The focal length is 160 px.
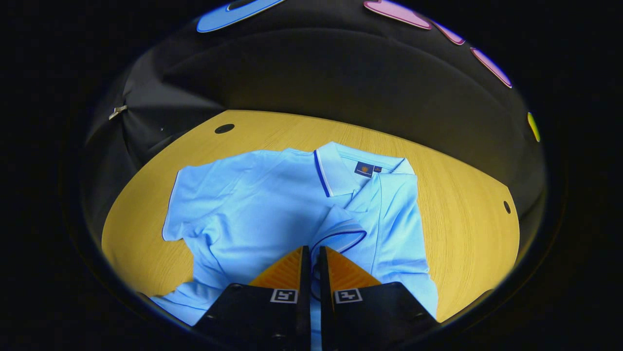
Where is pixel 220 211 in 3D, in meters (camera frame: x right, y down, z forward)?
(-0.116, 0.046, 0.168)

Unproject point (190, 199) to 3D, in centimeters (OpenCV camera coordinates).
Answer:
(-18.0, 3.3, 17.5)

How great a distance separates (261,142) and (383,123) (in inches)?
10.99

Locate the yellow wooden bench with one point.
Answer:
(467, 214)

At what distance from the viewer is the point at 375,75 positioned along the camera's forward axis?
0.215 metres

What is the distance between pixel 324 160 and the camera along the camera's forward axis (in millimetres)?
236

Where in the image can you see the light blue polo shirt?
(252,210)

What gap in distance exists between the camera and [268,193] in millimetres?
197

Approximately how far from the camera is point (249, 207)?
0.179 meters

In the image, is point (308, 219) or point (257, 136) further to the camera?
point (257, 136)

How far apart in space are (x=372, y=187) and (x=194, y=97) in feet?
1.853

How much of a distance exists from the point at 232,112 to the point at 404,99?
0.475 metres

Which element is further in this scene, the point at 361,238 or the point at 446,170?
the point at 446,170

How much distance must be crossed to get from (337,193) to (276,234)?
9.4cm

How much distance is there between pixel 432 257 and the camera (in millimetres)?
128

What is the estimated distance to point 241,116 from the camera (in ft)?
1.250

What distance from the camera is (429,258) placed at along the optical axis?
5.02 inches

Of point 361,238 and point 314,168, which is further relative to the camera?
point 314,168

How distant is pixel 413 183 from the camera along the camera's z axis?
0.682 feet
